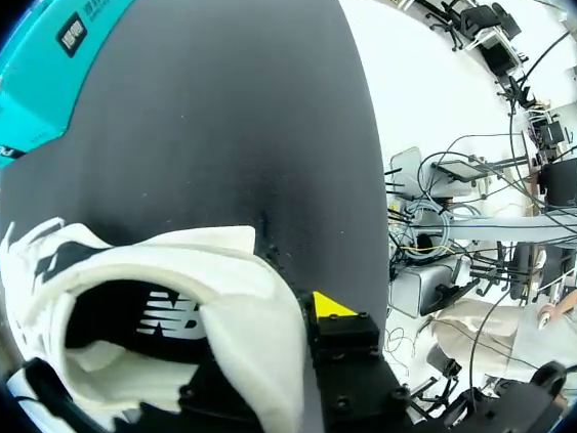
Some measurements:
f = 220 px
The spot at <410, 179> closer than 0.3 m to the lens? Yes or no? no
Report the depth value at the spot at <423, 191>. 0.772 m
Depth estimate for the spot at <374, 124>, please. 0.234 m
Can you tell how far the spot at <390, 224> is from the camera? 0.946 m
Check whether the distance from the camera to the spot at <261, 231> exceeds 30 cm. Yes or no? no
